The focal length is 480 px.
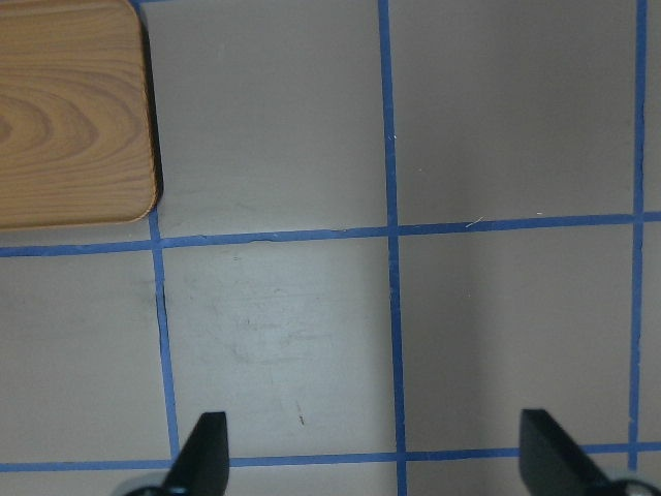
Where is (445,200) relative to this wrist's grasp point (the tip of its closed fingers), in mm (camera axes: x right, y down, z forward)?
(97, -104, 311)

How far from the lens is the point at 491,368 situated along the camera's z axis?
488mm

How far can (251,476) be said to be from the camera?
1.671 feet

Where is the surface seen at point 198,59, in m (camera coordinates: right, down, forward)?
(-0.133, -0.183, 0.465)

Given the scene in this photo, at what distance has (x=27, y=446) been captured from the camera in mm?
514

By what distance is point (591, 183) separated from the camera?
465 millimetres

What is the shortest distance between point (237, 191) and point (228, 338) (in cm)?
15.1

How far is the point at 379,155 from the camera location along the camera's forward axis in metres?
0.469

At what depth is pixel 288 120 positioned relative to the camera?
0.468m

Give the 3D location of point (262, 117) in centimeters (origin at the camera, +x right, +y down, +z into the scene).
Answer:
(-7.1, -12.7, 46.9)

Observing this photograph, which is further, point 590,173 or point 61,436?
point 61,436

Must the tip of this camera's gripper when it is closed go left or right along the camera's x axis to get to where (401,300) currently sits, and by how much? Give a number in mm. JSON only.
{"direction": "right", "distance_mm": 55}

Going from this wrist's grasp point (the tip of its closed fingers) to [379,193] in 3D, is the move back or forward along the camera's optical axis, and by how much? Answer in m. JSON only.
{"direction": "forward", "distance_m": 0.312}

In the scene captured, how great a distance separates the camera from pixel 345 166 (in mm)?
471

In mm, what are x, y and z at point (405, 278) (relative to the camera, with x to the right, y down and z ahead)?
(71, 32, 481)

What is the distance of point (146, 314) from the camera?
49.4cm

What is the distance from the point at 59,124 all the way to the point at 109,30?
0.105 meters

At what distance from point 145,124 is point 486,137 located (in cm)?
33.4

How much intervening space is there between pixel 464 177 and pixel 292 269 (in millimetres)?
193

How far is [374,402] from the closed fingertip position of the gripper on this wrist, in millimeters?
352

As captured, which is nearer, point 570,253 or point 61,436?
point 570,253

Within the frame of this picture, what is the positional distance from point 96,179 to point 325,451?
0.365 m

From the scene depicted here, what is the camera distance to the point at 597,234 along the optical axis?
470 mm

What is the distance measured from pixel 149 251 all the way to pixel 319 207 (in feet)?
0.590

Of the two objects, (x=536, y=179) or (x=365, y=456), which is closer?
(x=536, y=179)
